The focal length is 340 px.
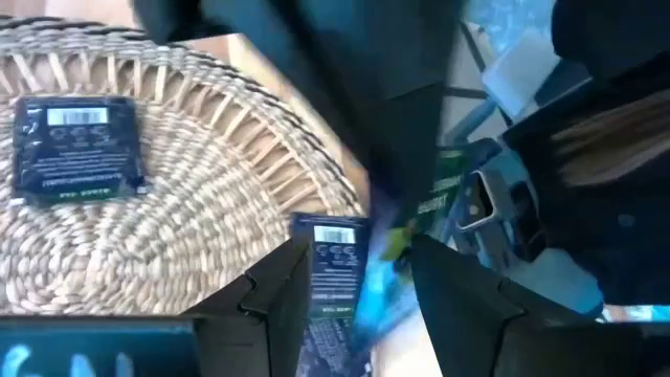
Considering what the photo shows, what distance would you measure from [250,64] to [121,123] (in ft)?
0.41

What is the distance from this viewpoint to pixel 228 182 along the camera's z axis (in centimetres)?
24.8

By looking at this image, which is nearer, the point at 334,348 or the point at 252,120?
the point at 334,348

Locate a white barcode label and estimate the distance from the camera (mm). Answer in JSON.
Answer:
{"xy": [334, 235], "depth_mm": 258}

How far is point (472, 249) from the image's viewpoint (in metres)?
0.31

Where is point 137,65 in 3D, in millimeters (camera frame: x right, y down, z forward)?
(-155, -98, 261)

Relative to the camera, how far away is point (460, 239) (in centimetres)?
31.0

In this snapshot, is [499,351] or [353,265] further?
[353,265]

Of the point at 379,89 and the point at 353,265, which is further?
the point at 353,265

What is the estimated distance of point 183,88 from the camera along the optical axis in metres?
0.27

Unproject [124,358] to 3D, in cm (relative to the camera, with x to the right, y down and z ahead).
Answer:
(-2.2, 1.7, 3.5)

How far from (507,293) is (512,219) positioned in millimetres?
236

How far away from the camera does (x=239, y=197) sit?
247 mm

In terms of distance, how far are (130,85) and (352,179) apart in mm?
187

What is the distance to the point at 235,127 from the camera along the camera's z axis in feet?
0.88

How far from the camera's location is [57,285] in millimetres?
185

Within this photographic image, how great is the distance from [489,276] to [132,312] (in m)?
0.20

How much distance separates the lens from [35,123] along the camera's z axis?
208 millimetres
